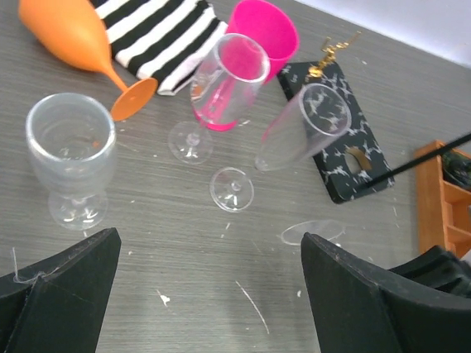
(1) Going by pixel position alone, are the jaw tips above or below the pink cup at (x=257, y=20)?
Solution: Below
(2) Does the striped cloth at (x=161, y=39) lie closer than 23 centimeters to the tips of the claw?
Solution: No
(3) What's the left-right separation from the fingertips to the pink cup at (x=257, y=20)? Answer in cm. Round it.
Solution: right 5
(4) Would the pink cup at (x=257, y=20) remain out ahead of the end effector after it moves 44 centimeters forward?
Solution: No
